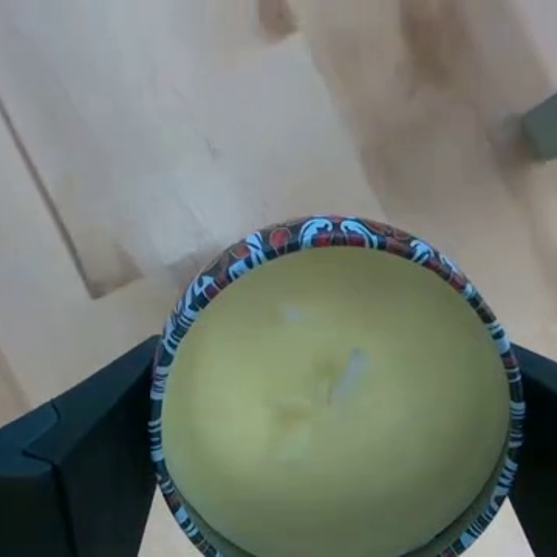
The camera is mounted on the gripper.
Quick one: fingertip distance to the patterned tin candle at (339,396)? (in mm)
22 millimeters.

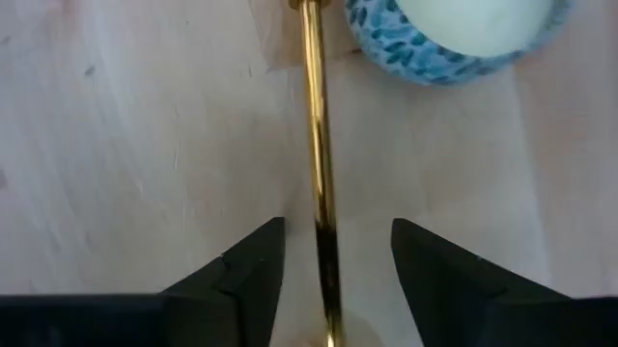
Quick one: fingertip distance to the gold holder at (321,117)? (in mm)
40 millimeters.

